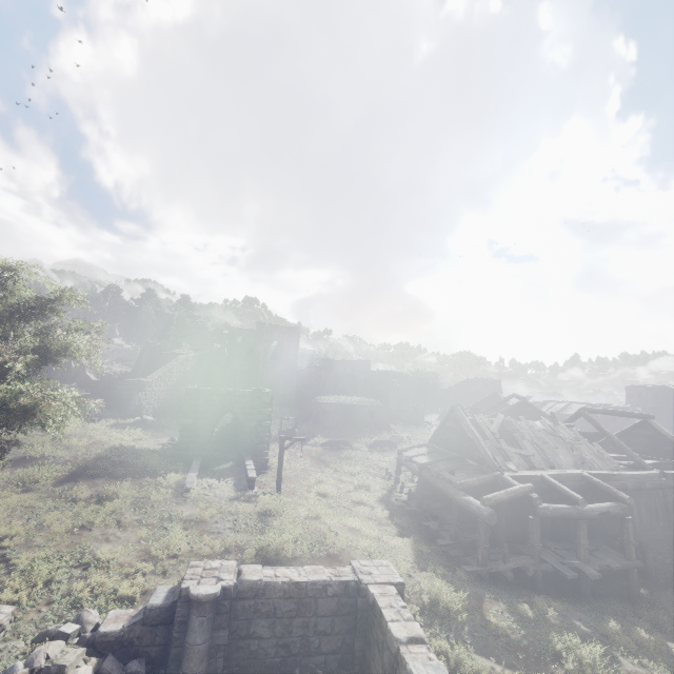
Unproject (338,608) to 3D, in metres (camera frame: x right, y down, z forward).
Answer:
(0.04, 7.50, 9.32)

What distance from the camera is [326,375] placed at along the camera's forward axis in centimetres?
4747

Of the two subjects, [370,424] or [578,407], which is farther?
[578,407]

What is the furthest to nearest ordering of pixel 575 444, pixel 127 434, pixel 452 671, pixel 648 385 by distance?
1. pixel 648 385
2. pixel 127 434
3. pixel 575 444
4. pixel 452 671

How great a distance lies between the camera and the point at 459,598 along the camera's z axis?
12031 mm

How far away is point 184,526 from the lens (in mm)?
14312

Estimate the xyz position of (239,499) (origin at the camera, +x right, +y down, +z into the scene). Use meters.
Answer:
(-4.96, 8.28, 17.16)

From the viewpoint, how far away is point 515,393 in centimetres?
3691

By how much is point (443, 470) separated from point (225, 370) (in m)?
31.8

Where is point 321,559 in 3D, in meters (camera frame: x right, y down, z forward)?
(-0.60, 8.82, 13.35)

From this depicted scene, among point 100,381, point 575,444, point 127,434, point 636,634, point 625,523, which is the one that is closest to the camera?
point 636,634

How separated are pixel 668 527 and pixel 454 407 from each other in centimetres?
1195

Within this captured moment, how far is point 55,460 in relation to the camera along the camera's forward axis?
18391mm

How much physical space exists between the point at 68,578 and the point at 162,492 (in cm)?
566

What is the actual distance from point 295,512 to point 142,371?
36.2 m

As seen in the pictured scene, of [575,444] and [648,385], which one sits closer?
[575,444]

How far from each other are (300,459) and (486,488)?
15464mm

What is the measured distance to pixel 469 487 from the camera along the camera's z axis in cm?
1708

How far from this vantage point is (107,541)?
1295cm

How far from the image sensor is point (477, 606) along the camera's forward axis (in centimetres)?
1205

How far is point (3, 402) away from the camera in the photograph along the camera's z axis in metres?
10.2

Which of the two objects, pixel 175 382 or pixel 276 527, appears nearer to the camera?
pixel 276 527

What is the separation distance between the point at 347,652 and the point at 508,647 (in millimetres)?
5431
